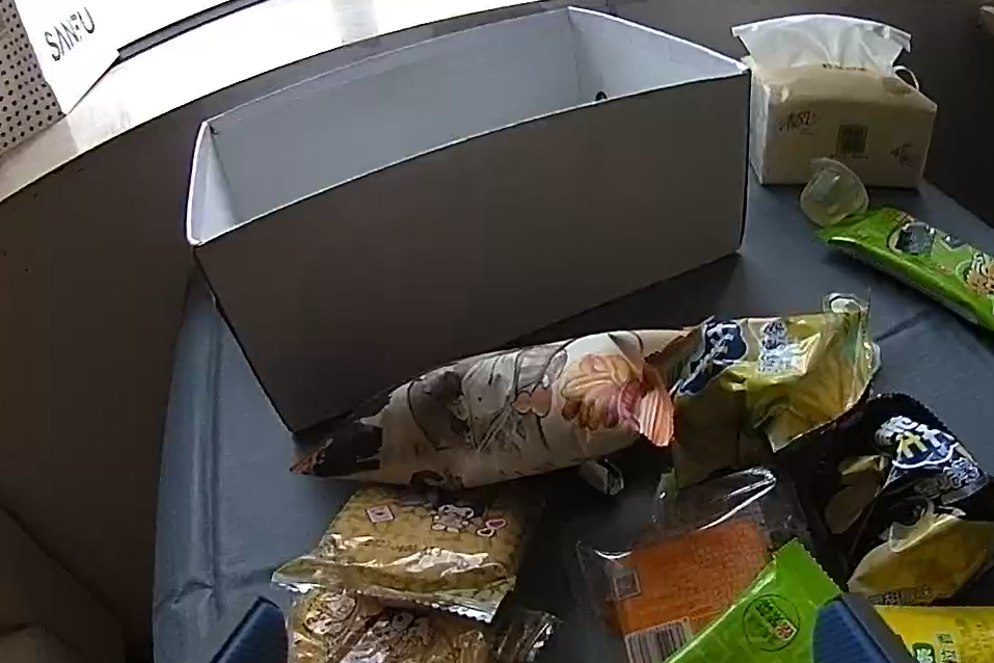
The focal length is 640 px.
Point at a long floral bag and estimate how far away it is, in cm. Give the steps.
Position in the image: (505, 402)
Opposite edges: (488, 353), (488, 485)
Span in the image = 485 - 353 = 132 px
Real span ~ 4.9 cm
Depth = focal length * real span / span in the image = 640 * 4.9 / 132 = 23.8 cm
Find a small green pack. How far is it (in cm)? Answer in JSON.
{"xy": [930, 267], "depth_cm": 32.9}
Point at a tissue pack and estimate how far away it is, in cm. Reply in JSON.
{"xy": [842, 109], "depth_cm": 37.9}
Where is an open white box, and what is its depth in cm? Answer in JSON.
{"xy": [462, 162], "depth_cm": 26.3}
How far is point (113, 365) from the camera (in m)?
0.486
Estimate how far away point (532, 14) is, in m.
0.425
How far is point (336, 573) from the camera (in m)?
0.212
